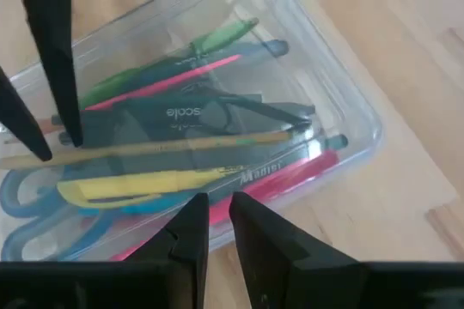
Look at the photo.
Measured at the fingertips, my distance to the yellow marker near <131, 185> is 2.7 in.
